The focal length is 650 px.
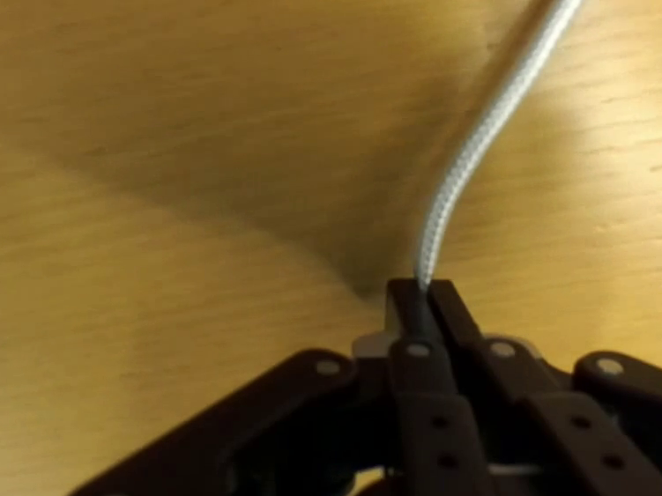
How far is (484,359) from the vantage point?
0.12 meters

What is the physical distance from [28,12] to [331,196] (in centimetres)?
8.6

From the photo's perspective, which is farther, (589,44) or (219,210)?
(219,210)

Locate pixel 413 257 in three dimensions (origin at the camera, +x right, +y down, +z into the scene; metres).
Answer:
(0.023, 0.003, 0.178)

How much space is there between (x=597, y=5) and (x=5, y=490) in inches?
9.71

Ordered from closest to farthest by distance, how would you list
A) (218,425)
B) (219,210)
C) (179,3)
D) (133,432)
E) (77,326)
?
1. (218,425)
2. (179,3)
3. (219,210)
4. (77,326)
5. (133,432)

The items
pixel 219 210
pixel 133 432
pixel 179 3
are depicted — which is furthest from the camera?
pixel 133 432

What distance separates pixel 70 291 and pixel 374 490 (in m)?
0.13

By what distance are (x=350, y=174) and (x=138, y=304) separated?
0.248 feet

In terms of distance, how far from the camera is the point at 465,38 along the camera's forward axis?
150 mm

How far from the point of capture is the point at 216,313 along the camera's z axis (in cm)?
19.3

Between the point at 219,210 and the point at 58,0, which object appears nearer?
the point at 58,0

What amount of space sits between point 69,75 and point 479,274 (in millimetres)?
120

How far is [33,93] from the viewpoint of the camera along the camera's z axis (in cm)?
16.0

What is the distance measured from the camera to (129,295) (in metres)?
0.19

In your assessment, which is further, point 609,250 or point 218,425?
point 609,250

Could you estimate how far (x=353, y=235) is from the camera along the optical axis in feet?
0.58

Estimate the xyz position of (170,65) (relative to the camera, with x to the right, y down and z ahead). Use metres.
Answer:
(-0.039, -0.044, 0.155)

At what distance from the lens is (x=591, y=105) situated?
15.7 centimetres

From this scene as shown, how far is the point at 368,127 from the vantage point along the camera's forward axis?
162 mm

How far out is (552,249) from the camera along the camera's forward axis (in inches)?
6.99

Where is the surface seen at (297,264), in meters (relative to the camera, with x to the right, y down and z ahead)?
(-0.010, 0.005, 0.182)

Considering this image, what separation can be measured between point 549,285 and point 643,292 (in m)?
0.03
